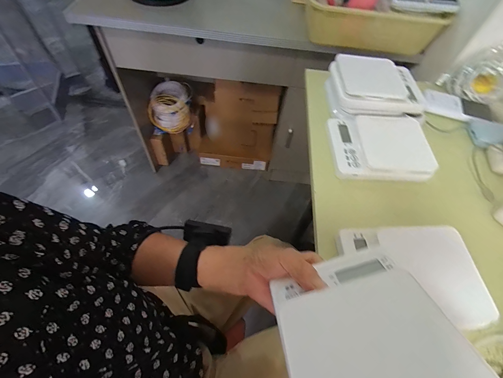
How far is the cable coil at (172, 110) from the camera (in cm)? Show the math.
Endpoints: (170, 80), (170, 134)
True span ≈ 24.4 cm
Span in the image = 134 − 80 = 54 px
Focal length ≈ 260 px
Depth = focal length × true span / span in the image = 260 × 24.4 / 54 = 117.5 cm
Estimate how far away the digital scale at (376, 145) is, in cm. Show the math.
Endpoints: (331, 147), (432, 150)
True span ≈ 18.6 cm
Span in the image = √((432 − 331)² + (150 − 147)²) = 101 px
Depth = focal length × true span / span in the image = 260 × 18.6 / 101 = 47.9 cm
